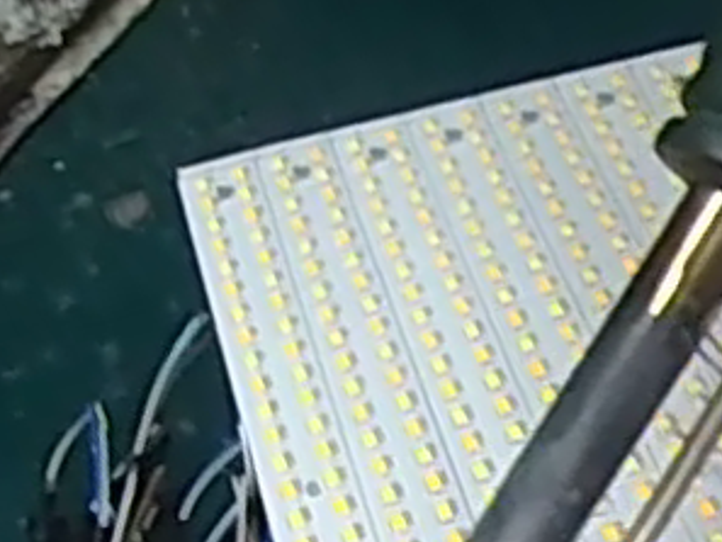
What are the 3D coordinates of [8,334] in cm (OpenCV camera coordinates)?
(-8.7, 1.5, 37.2)

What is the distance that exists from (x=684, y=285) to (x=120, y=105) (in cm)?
25.1

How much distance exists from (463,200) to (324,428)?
6.7 centimetres

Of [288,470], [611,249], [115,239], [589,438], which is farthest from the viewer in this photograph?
[115,239]

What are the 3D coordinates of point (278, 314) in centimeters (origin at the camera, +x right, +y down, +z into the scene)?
(-1.8, 0.9, 32.4)

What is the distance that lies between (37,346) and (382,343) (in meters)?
0.10

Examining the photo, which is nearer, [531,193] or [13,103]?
[531,193]

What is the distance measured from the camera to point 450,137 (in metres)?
0.36

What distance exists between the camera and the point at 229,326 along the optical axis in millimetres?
325

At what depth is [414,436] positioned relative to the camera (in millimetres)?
300

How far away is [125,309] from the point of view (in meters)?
0.38

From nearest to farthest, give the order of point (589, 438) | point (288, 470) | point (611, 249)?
1. point (589, 438)
2. point (288, 470)
3. point (611, 249)

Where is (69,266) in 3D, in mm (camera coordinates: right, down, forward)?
(-74, -1, 386)

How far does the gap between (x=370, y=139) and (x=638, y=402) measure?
15.8 centimetres

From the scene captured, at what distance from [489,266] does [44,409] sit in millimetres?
110

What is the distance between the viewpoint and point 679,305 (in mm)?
208

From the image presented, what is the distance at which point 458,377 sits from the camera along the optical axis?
1.015 feet

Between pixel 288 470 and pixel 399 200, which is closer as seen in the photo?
pixel 288 470

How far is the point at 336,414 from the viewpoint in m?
0.30

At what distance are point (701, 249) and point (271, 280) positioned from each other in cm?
13.8

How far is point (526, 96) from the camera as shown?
14.21 inches

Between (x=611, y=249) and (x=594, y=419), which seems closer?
(x=594, y=419)

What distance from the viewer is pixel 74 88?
432mm
